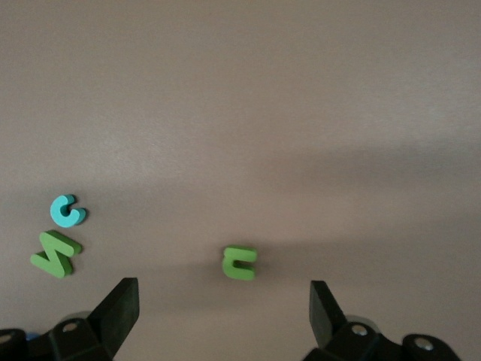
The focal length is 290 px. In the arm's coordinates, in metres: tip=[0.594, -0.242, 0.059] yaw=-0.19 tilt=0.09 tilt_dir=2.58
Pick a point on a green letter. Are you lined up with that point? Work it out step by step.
Green letter: pixel (240, 266)
Spot straight below the gripper: (236, 260)
Gap right in the image ≈ 0.002 m
Gap up in the image ≈ -0.006 m
Image right, in the arm's axes = (cos(yaw), sin(yaw)) = (cos(-0.19), sin(-0.19)) = (0.982, -0.189)
Image up, in the arm's axes = (-sin(yaw), cos(yaw)) = (0.189, 0.982)
Move = gap right * image right + gap up * image up = 0.002 * (0.982, -0.189) + (-0.006) * (0.189, 0.982) = (0.001, -0.006) m
Target = tip + move = (0.594, -0.242) + (0.001, -0.006) = (0.595, -0.248) m
Length of the move = sqrt(0.001^2 + (-0.006)^2) = 0.006 m
Lined up (within 0.02 m)? 0.006 < 0.02, so yes
